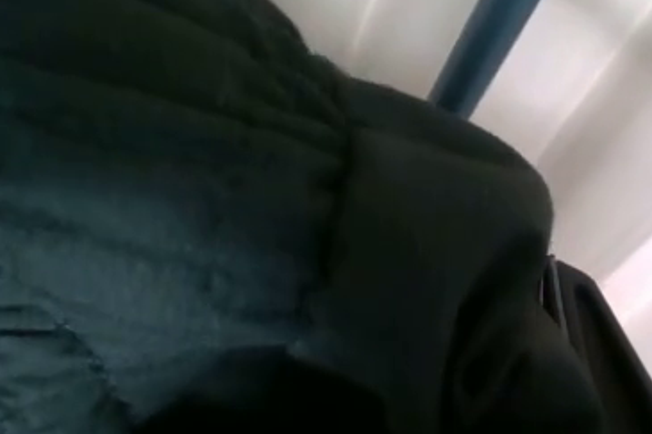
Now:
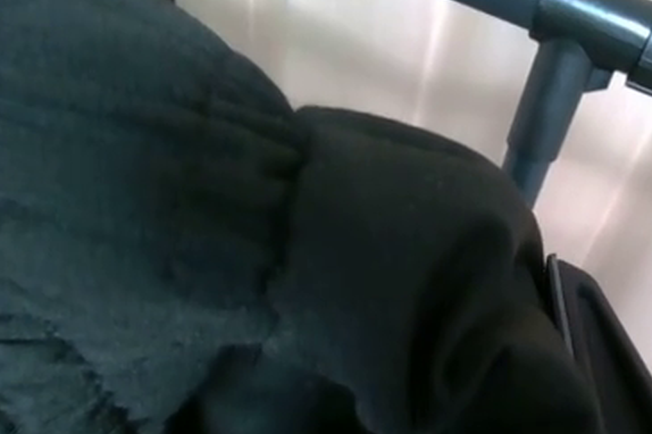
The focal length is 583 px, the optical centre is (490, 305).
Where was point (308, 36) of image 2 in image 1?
out of view
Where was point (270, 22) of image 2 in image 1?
out of view
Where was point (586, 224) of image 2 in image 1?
[570, 79]
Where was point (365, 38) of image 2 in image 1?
out of view
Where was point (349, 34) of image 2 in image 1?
out of view
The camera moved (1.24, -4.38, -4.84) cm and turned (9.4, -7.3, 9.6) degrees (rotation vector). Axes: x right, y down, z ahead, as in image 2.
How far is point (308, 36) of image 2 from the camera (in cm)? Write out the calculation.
Same point in image 1: out of view, so can't triangulate
Depth: about 46.4 cm
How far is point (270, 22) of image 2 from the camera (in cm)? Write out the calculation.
Same point in image 1: out of view, so can't triangulate
Depth: about 46.3 cm
